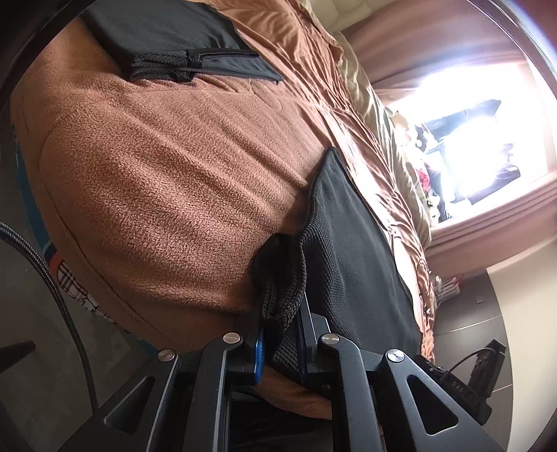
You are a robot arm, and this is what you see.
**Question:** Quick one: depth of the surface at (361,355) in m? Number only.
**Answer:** 0.072

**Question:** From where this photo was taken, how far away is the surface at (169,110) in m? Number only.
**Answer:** 0.105

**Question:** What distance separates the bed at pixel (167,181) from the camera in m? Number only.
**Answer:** 0.094

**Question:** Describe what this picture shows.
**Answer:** A wide-angle view shows a gripper at a piece of dark fabric lying on a large, soft, brownish-orange surface, with a bright window off to the right.

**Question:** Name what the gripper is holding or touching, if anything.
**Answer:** Dark fabric

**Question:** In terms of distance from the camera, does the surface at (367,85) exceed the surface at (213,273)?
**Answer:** yes

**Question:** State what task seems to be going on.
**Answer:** The gripper seems to be handling a dark piece of cloth, perhaps to fold or straighten it.

